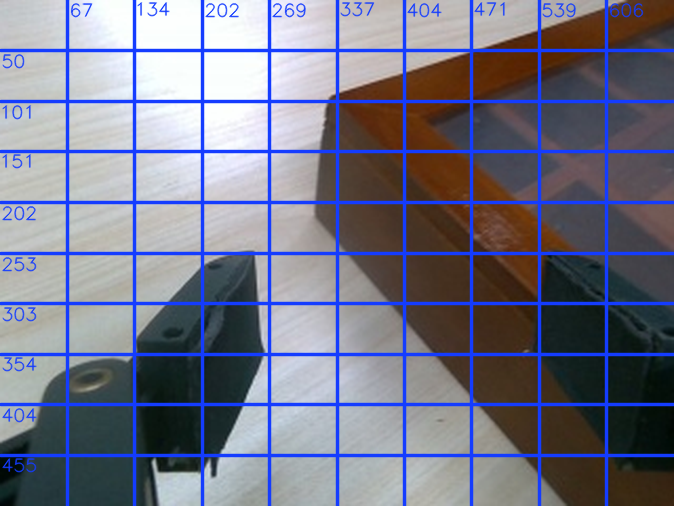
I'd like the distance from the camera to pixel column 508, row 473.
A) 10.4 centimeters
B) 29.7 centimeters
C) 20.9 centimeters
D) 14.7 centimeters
D)

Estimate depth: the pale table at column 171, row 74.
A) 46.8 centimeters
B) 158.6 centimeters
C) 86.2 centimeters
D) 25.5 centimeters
D)

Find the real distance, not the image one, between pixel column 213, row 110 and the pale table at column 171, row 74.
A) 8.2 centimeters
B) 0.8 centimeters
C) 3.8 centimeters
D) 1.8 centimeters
C)

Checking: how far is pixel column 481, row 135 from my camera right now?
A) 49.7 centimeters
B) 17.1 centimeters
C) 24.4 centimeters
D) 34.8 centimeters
B)

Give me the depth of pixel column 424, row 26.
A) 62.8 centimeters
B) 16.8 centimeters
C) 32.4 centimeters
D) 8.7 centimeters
C)

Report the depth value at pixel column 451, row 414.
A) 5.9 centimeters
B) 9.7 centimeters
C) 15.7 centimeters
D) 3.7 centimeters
C)

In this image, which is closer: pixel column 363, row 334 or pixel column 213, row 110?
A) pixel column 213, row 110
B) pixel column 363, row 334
B)

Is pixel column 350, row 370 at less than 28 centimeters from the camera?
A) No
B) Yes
B)

